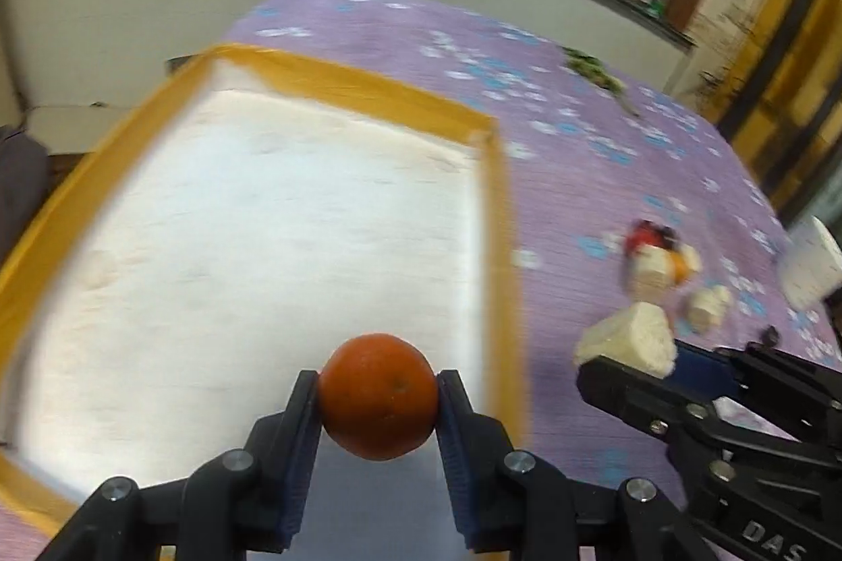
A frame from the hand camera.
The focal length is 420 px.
<question>Answer up or down. In the frame, which way is the orange seen at [376, 386] from the yellow-rimmed white tray seen at [279, 207]?</question>
<answer>down</answer>
<question>With respect to the purple cloth seen at [590, 170], where is the orange seen at [376, 386] in depth from the camera: closer or farther?</question>
<answer>closer</answer>
<question>For the purple cloth seen at [590, 170] to end up at the yellow-rimmed white tray seen at [279, 207], does it shift right or left?</question>
<answer>left</answer>
<question>Up or down in the image: which way must the orange seen at [376, 386] move to reach the purple cloth seen at [590, 170]?</question>
<answer>up</answer>
<question>Is the width of the orange seen at [376, 386] small enough for fingers that open to 0.02 meters?</question>
<answer>No.</answer>
<question>With the purple cloth seen at [590, 170] as the reference, is the orange seen at [376, 386] to its left or right in the image?</question>
<answer>left</answer>
<question>If the robot picked up the purple cloth seen at [590, 170] and set it down at the yellow-rimmed white tray seen at [279, 207], would the object move farther from the camera or closer to the camera?</question>
<answer>closer</answer>
